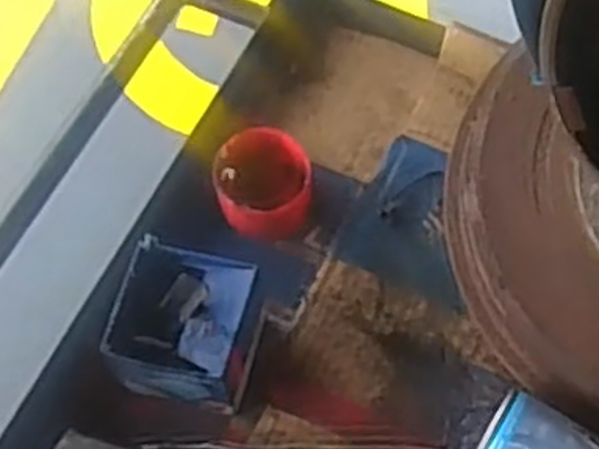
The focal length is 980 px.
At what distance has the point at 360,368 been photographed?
0.66 m

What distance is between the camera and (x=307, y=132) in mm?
758

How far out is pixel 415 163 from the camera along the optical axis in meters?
0.72

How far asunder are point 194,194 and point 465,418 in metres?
0.25

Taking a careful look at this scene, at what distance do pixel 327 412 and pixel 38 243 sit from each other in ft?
0.84

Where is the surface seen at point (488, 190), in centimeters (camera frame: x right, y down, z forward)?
(12.3, -2.2, 61.8)

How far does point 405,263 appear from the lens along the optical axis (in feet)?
2.28

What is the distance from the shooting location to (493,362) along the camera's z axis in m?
0.66

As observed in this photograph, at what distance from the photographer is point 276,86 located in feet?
2.55

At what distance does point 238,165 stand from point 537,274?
0.23 metres

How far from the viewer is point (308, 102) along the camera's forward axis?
772mm

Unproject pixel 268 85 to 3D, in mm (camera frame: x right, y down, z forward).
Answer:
(-22, -109, 776)

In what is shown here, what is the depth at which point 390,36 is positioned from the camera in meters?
0.78

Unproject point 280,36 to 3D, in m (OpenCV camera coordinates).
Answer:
(-0.012, -0.148, 0.781)

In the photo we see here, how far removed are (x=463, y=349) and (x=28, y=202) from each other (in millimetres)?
335

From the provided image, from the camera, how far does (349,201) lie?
0.72 meters
